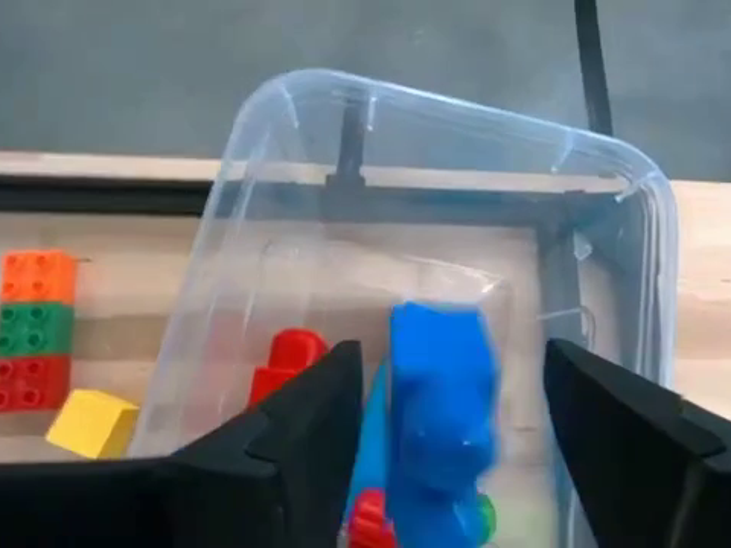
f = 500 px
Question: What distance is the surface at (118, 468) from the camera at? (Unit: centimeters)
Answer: I'd estimate 3.7 cm.

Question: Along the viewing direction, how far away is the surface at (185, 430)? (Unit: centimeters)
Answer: Roughly 18.6 cm.

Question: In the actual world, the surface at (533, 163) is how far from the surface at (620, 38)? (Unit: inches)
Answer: About 63.0 in, straight-line.

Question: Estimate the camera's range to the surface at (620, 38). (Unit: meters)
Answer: About 1.476 m.

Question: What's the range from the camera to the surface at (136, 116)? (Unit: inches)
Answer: I'd estimate 53.6 in.

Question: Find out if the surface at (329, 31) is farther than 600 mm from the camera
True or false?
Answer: True.

